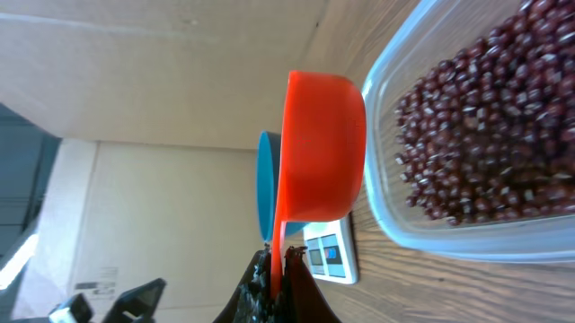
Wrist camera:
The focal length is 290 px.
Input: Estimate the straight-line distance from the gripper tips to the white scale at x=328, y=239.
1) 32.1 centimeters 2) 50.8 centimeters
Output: 1
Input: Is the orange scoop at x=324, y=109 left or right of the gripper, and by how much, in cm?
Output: 1.3 centimeters right.
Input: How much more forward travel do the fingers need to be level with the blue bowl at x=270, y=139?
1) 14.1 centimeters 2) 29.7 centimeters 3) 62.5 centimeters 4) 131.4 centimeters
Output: 2
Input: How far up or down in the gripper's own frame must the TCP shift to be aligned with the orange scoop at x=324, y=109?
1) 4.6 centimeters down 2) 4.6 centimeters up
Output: 2
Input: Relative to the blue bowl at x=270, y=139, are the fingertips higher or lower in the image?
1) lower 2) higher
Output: 1
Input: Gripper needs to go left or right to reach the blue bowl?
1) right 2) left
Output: 2
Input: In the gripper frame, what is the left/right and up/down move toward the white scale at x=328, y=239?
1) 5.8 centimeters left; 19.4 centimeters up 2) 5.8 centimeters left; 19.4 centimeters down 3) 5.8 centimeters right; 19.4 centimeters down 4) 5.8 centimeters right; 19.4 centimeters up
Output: 3
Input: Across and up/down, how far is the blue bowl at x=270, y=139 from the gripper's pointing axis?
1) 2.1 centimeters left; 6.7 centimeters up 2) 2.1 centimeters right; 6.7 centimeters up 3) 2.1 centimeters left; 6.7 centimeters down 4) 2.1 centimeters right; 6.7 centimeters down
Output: 3
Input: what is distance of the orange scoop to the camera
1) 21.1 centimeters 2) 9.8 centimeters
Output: 2
